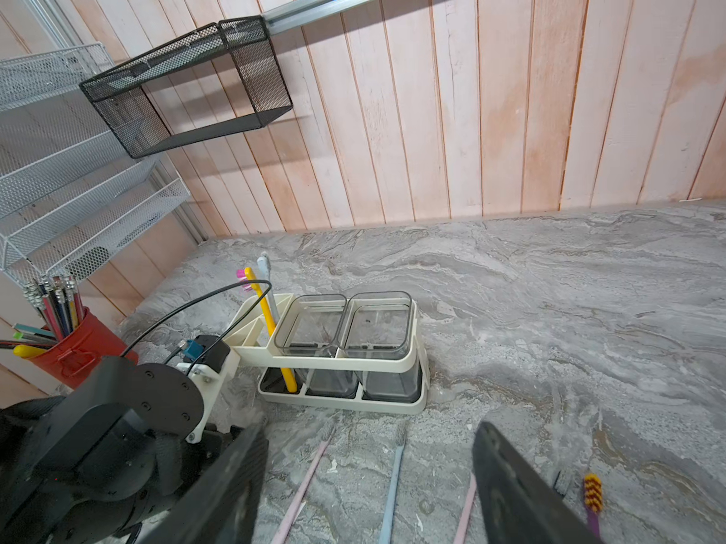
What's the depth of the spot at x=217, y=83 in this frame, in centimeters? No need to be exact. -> The depth is 62 centimeters.
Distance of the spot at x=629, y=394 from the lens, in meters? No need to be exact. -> 0.31 meters, roughly.
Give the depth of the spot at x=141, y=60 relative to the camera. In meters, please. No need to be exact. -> The spot at x=141, y=60 sits about 0.50 meters away.
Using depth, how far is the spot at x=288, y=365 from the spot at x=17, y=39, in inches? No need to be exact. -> Somewhere around 32 inches.
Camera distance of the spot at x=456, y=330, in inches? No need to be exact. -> 17 inches.
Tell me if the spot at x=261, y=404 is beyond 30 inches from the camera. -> no
